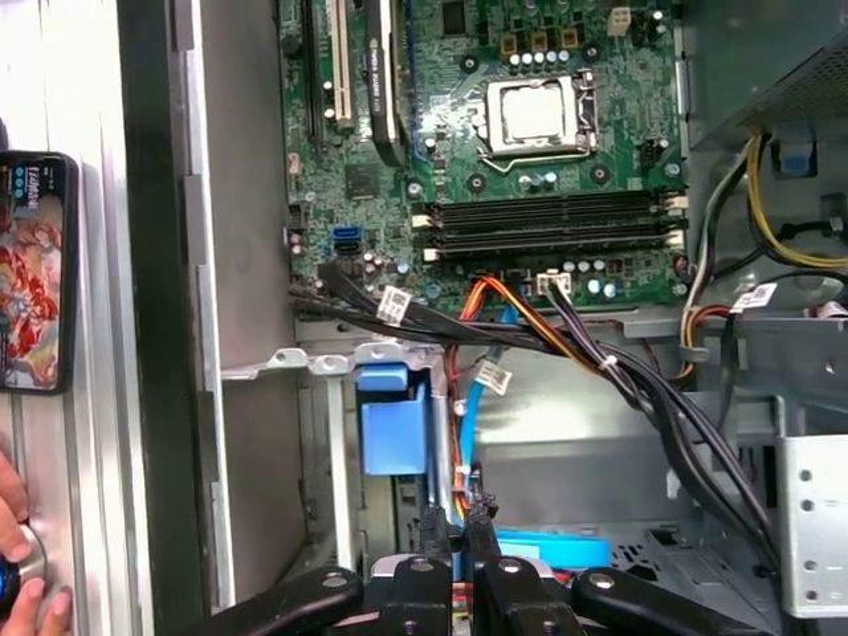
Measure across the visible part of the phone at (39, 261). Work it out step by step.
True size ≈ 16.4 cm
Edges: (39, 153), (39, 392)
Apparent size = 392 - 153 = 239 px
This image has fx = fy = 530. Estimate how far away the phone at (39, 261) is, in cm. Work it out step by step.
Depth = focal length * true size / apparent size = 530 * 16.4 / 239 = 36.4 cm
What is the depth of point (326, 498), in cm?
34.6
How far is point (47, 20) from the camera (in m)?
0.364
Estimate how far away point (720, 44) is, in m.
0.281
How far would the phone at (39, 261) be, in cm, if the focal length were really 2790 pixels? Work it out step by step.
Depth = focal length * true size / apparent size = 2790 * 16.4 / 239 = 191.4 cm
